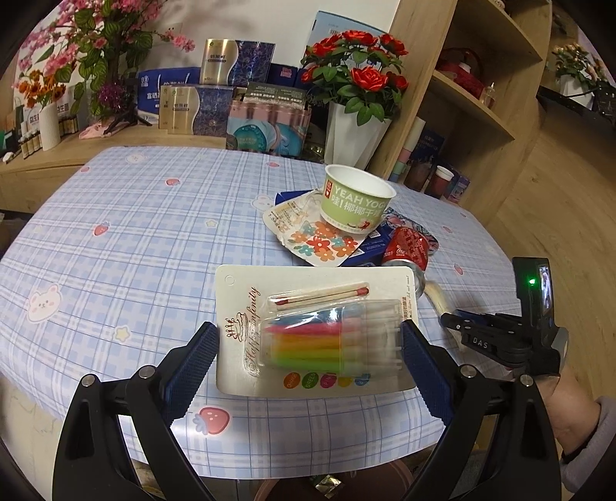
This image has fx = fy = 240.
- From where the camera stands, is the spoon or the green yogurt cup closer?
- the green yogurt cup
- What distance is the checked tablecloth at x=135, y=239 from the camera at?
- approx. 25 centimeters
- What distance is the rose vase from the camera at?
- approx. 54 centimeters
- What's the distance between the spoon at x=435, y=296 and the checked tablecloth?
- approx. 42 centimeters
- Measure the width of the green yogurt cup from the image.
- approx. 7 centimeters
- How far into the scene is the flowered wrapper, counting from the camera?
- approx. 27 centimeters
